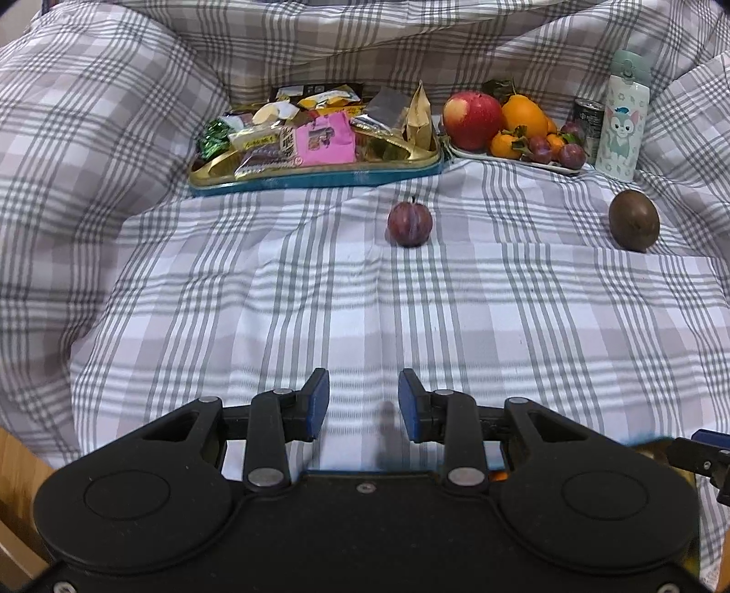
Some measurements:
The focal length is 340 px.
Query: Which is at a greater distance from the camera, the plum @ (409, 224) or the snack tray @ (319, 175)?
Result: The snack tray.
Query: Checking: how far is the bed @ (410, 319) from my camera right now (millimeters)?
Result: 252 millimeters.
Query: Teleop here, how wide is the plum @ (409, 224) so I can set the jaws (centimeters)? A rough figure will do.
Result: 4 centimeters.
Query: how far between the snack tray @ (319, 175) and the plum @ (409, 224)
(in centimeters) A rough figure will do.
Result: 13 centimeters.
